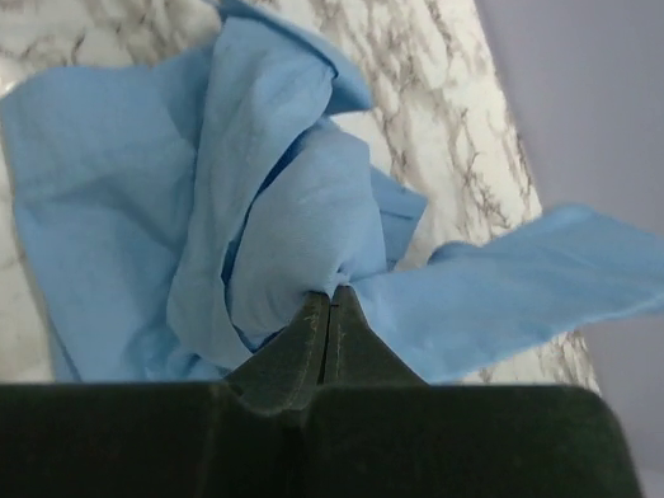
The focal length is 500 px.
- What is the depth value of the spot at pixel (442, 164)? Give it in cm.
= 53.6
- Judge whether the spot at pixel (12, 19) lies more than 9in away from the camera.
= yes
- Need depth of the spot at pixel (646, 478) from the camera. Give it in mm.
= 628
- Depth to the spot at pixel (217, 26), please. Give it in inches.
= 16.3
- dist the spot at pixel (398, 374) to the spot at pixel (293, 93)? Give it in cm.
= 22.4
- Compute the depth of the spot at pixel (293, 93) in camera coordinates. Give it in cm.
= 27.7
